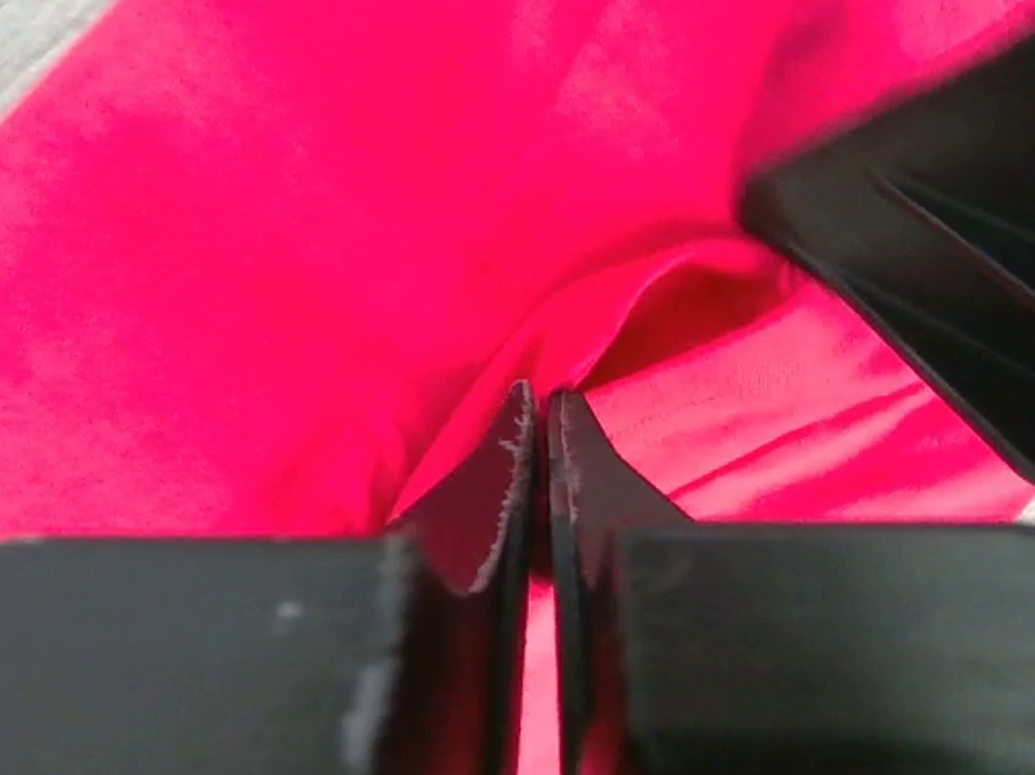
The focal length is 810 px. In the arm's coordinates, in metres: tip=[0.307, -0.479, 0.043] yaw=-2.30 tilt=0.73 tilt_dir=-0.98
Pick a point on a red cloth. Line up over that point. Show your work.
Red cloth: at (406, 144)
Going straight down, the gripper lands at: (531, 377)
Gap right in the image ≈ -0.023 m
Gap up in the image ≈ 0.047 m
Image right, in the arm's axes = (cos(yaw), sin(yaw)) = (cos(-2.30), sin(-2.30)) = (-0.666, -0.746)
Image up, in the arm's axes = (-sin(yaw), cos(yaw)) = (0.746, -0.666)
Move = gap right × image right + gap up × image up = -0.023 × (-0.666, -0.746) + 0.047 × (0.746, -0.666) = (0.050, -0.014) m
Goal = tip + move = (0.307, -0.479) + (0.050, -0.014) = (0.357, -0.493) m
Length of the move = √(0.050² + (-0.014)²) = 0.052 m
Lined up to begin with (within 0.02 m)? 0.052 ≥ 0.02, so no
